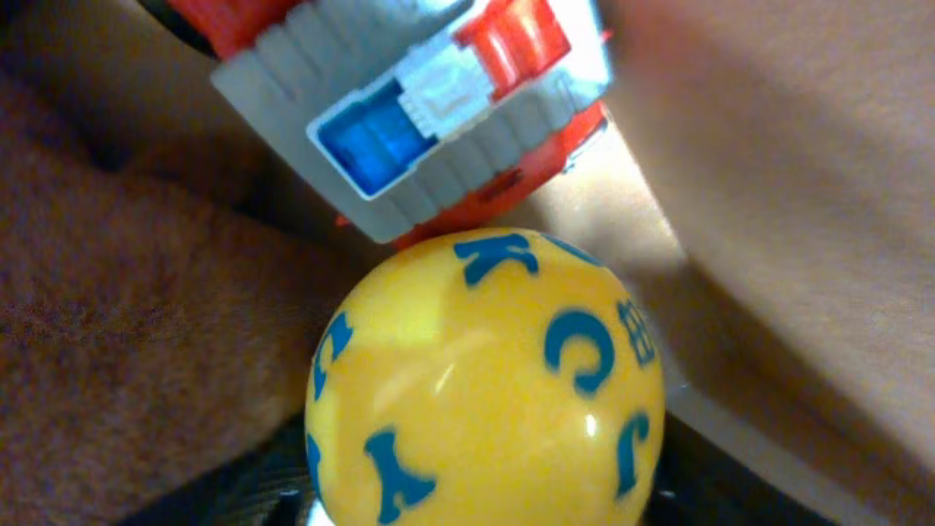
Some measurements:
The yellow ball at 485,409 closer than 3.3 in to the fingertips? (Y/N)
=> Y
